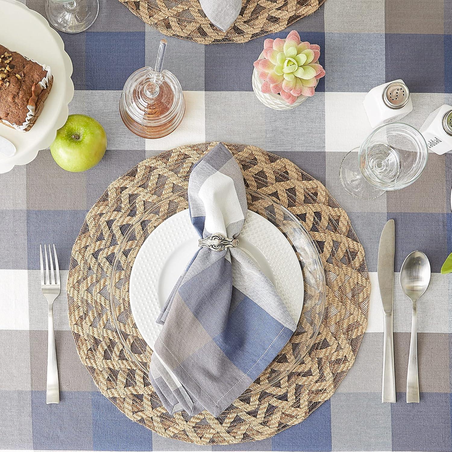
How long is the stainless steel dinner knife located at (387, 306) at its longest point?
Around 9.0 inches, longest side.
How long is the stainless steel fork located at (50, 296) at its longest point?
Around 7.8 inches, longest side.
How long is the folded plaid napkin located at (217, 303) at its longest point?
Around 12.5 inches, longest side.
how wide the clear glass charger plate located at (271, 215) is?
Probably around 10.6 inches.
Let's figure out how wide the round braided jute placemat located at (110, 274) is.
Somewhere near 15.0 inches.
